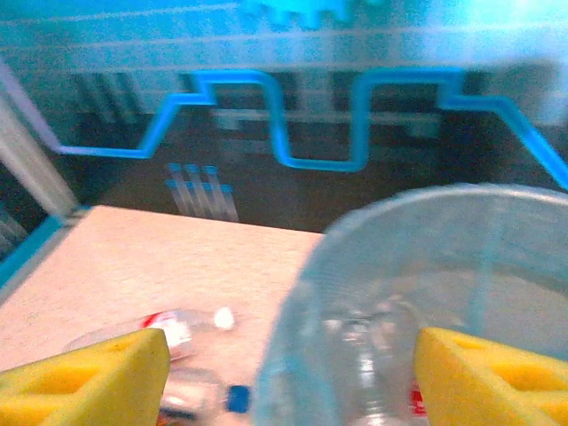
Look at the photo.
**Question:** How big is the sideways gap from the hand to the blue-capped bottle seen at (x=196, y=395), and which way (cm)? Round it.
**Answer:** left: 11

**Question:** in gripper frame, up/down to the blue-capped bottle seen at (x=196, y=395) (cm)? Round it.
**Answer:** down: 30

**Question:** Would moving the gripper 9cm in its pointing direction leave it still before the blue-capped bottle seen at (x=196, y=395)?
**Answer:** yes

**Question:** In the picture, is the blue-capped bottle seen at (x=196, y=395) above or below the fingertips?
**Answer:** below

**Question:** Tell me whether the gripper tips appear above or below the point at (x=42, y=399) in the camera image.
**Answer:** above

